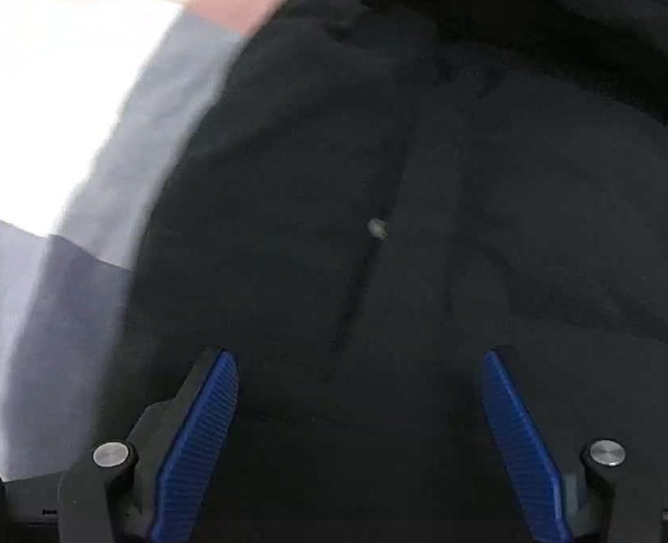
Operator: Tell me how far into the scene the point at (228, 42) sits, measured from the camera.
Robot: 0.27 meters
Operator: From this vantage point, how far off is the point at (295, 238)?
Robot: 0.17 meters
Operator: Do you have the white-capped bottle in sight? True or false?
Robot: false
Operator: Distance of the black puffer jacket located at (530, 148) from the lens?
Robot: 0.22 meters
